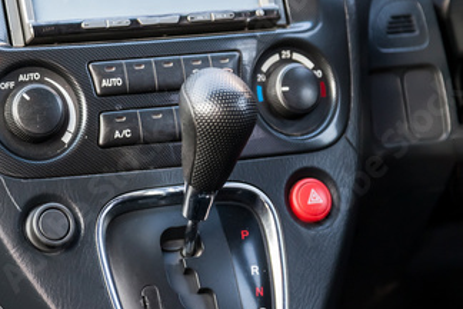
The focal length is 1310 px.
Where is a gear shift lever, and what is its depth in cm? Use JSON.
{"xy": [212, 139], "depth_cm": 77.2}
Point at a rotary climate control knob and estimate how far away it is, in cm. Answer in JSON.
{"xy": [33, 113], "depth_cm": 83.2}
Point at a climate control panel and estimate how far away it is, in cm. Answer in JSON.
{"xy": [153, 106], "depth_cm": 85.4}
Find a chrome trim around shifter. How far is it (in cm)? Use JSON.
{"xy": [275, 266], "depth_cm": 88.0}
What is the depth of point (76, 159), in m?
0.845
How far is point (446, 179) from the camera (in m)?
1.016
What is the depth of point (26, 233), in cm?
83.9
